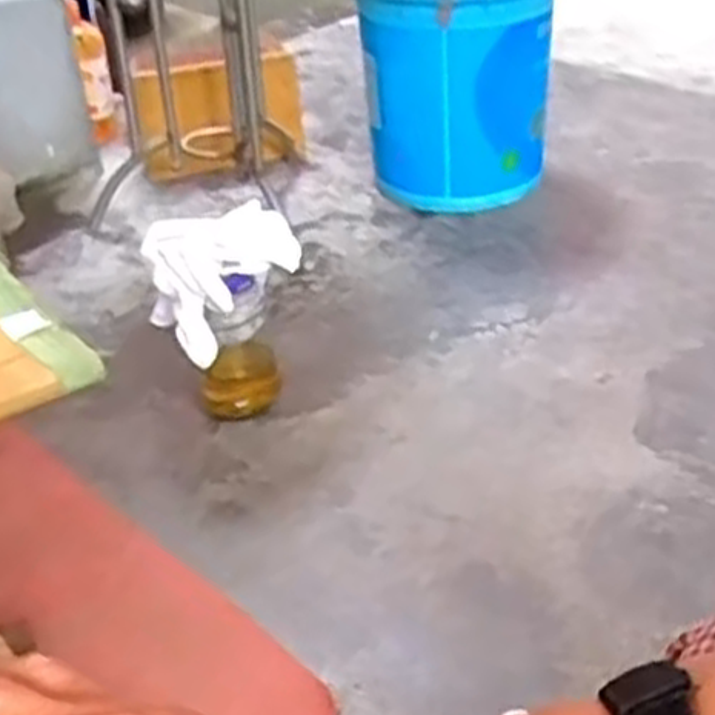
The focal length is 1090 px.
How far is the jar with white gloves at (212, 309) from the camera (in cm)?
116.2
